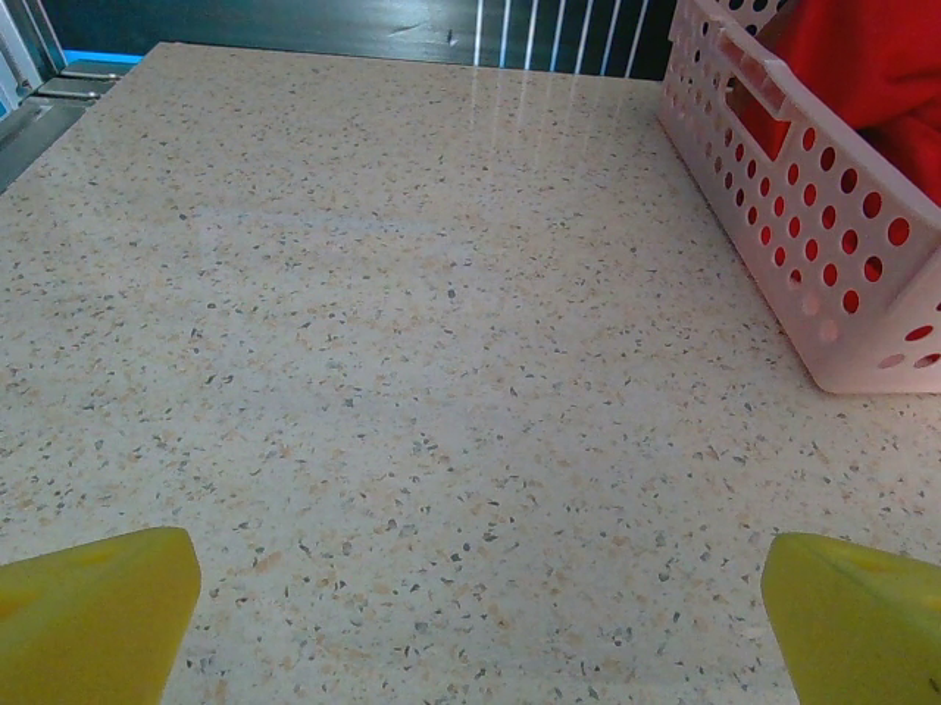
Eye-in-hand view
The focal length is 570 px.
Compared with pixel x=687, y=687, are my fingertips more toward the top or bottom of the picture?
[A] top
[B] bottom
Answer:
[A]
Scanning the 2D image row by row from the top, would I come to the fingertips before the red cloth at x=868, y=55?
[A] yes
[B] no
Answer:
[B]
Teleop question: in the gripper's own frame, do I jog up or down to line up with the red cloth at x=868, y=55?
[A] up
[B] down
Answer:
[A]
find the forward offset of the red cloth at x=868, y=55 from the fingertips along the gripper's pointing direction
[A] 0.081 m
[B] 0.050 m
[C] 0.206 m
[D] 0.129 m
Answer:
[C]
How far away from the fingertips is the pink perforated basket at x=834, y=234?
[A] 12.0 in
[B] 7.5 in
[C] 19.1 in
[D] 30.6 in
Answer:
[B]
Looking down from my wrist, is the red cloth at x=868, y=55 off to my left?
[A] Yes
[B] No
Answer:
[B]
